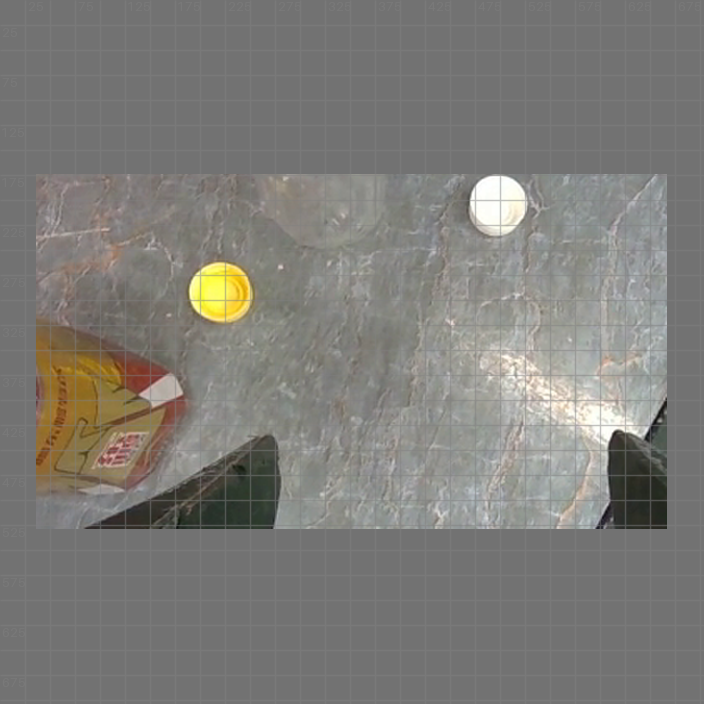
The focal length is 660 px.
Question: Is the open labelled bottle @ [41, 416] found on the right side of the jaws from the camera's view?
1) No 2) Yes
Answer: 1)

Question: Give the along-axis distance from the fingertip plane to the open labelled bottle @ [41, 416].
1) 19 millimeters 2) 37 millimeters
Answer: 2)

